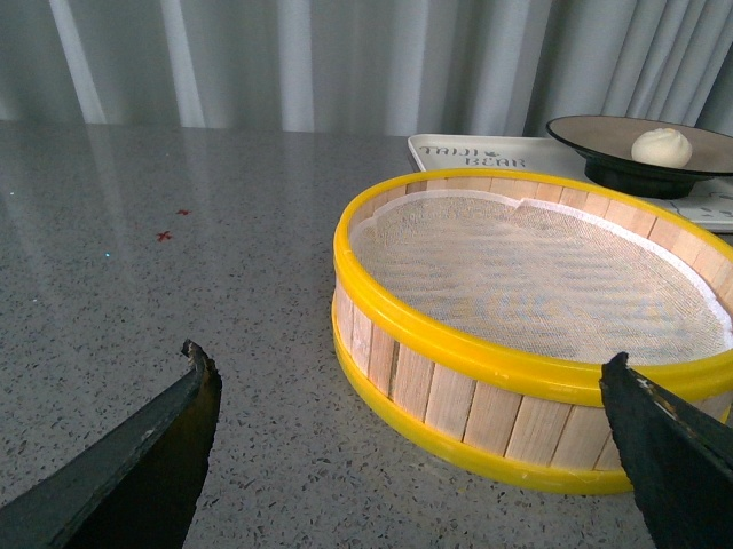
Question: Must the jaws be moved left so they line up with the steamer basket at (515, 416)? Reply YES or NO.
Answer: NO

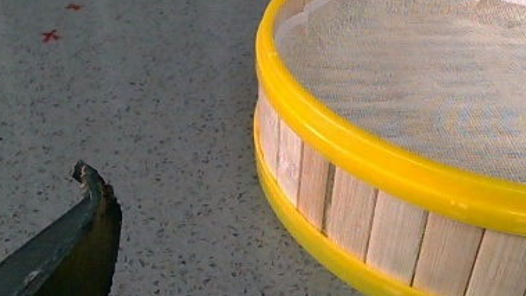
Question: Must the jaws be moved left so they line up with the steamer basket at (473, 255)? Reply YES or NO.
Answer: NO

